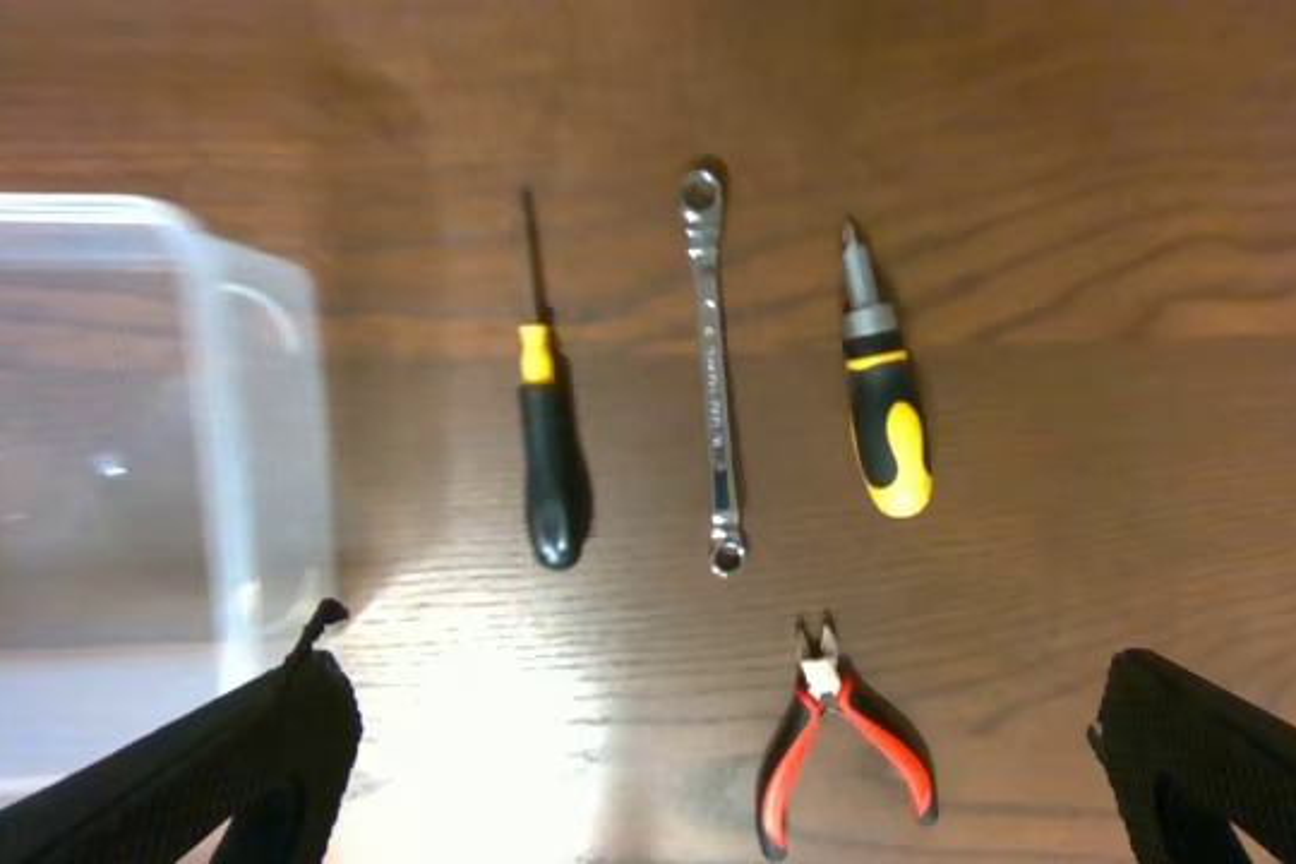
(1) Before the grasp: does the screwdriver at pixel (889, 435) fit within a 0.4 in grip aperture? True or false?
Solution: false
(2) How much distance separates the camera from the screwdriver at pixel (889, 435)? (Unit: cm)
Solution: 30.6
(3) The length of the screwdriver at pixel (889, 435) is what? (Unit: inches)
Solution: 4.5
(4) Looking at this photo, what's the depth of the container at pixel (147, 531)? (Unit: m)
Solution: 0.318
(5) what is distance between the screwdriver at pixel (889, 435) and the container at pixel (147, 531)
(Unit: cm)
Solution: 30.5
